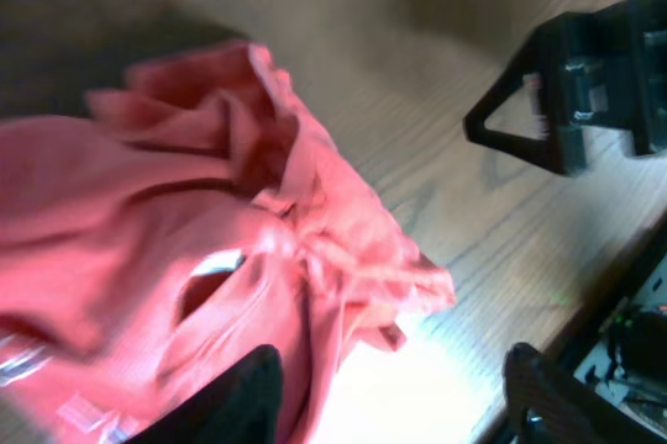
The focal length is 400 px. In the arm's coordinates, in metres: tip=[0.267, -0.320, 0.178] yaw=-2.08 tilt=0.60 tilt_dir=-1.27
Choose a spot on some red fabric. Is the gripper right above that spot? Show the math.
Red fabric: pixel (203, 172)
Going straight down, the gripper lands at: (299, 286)
Gap right in the picture: about -0.040 m
Gap up in the picture: about 0.052 m
Picture right, in the arm's axes = (cos(yaw), sin(yaw)) = (cos(-2.08), sin(-2.08)) = (-0.487, -0.873)
Picture up, in the arm's axes = (-sin(yaw), cos(yaw)) = (0.873, -0.487)
Move = gap right * picture right + gap up * picture up = -0.040 * (-0.487, -0.873) + 0.052 * (0.873, -0.487) = (0.065, 0.010) m
New position = tip + move = (0.267, -0.320) + (0.065, 0.010) = (0.332, -0.310) m
Length of the move = sqrt(0.065^2 + 0.010^2) = 0.066 m
Lined up (within 0.02 m)? 0.066 >= 0.02, so no
